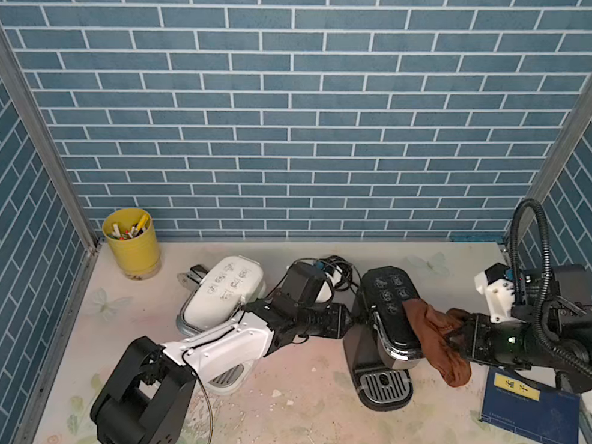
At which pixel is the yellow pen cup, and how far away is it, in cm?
(131, 236), 103.9 cm
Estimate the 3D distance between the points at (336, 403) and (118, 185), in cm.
76.2
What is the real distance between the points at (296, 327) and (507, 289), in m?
0.317
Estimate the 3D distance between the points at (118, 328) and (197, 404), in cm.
29.4
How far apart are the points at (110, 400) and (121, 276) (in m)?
0.668
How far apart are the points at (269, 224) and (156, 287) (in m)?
0.349
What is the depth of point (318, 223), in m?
1.223
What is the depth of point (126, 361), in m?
0.520
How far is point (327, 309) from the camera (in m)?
0.816
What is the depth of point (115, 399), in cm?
51.4
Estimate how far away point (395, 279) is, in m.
0.836
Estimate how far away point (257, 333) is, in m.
0.635
